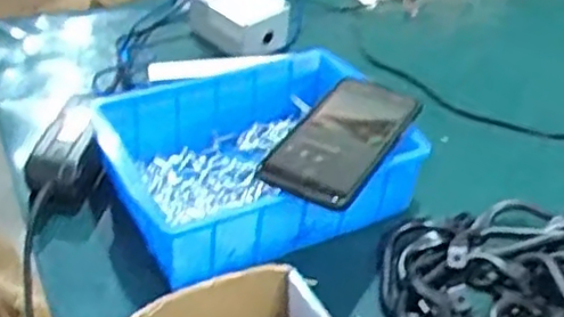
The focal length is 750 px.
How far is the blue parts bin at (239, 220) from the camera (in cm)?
66.2
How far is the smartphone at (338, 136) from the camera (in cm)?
61.2
